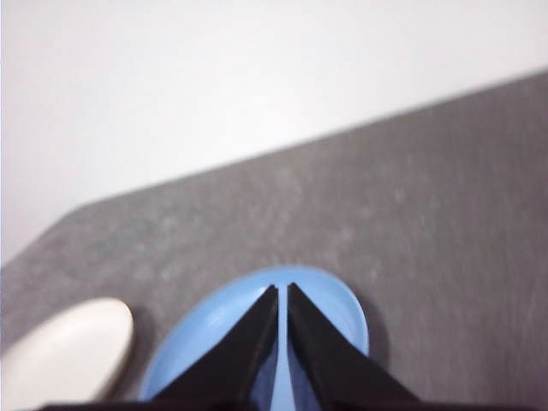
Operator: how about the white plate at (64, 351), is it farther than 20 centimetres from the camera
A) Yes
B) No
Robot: A
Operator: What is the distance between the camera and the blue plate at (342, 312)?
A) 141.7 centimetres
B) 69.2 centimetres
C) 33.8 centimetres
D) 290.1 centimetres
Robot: C
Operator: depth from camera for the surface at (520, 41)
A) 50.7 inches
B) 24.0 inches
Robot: B
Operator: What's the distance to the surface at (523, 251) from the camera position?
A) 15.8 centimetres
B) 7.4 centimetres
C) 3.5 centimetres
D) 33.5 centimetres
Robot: D
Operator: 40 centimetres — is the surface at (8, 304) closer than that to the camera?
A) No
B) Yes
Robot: A
